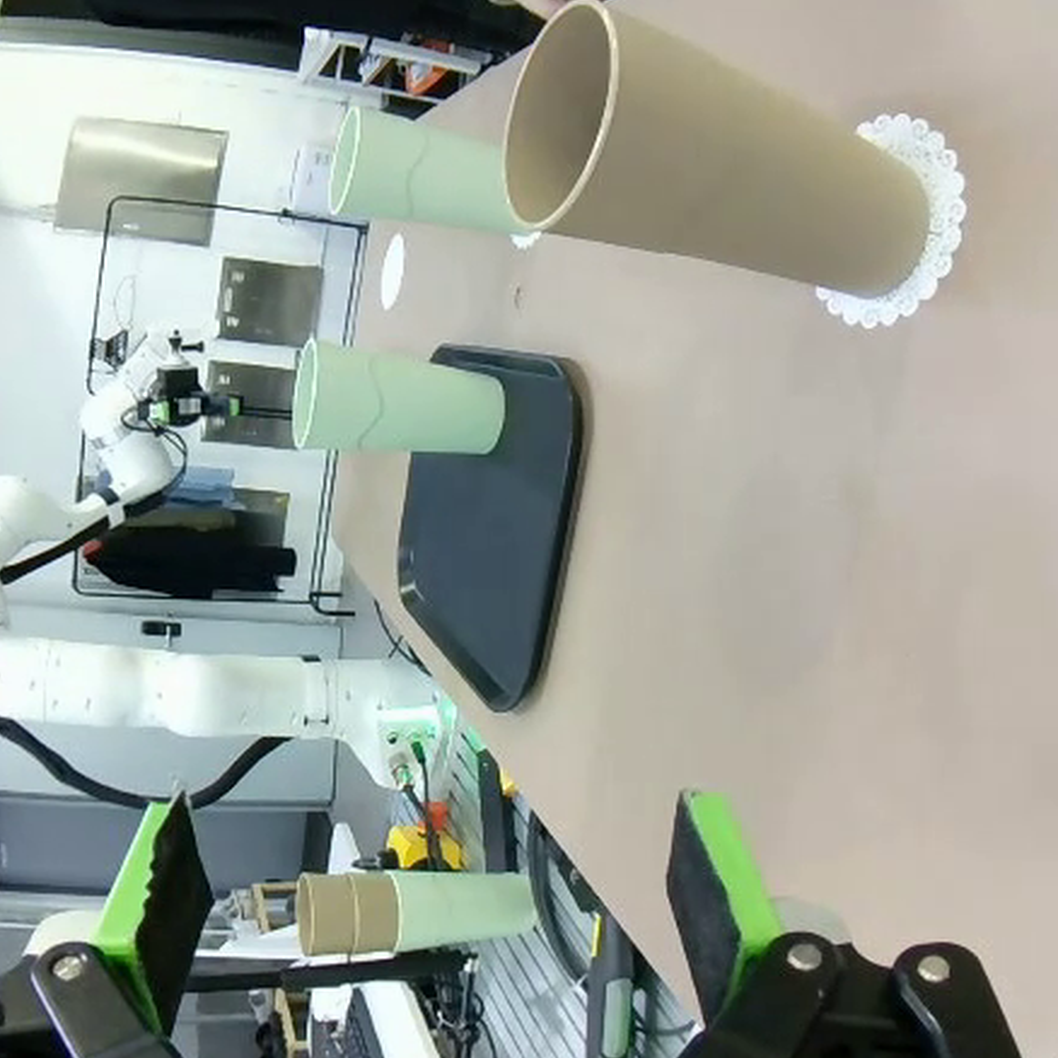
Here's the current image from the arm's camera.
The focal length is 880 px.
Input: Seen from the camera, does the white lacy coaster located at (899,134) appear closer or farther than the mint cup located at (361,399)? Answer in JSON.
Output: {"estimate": "closer"}
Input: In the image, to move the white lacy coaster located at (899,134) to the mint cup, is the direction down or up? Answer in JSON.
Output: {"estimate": "down"}
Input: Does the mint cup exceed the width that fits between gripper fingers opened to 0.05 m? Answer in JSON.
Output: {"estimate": true}
